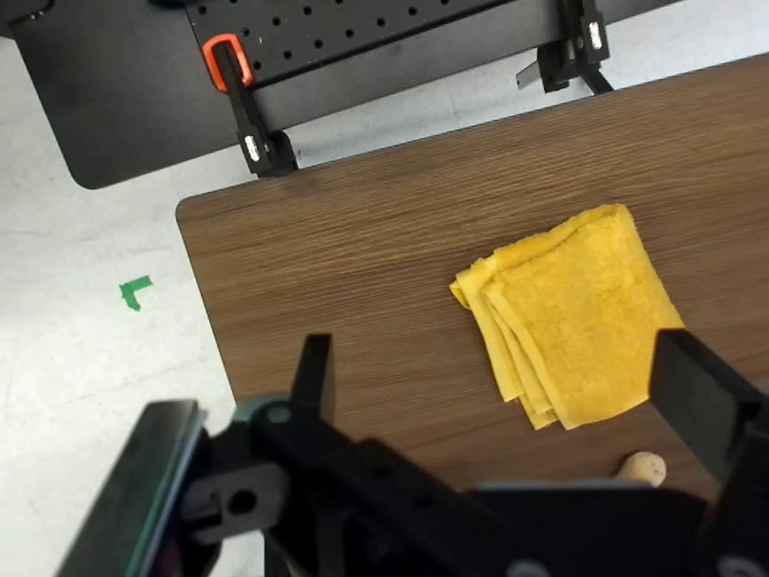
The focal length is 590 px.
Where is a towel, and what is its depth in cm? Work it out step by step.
Location: (579, 305)
Edges: (533, 235), (619, 415)
Span in the image = sqrt((619 - 533)^2 + (415 - 235)^2) = 199 px
Real span: about 20.1 cm
Distance from the camera = focal length * real span / span in the image = 590 * 20.1 / 199 = 59.6 cm
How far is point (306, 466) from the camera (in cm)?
10.0
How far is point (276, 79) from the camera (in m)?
0.469
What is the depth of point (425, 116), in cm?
120.6
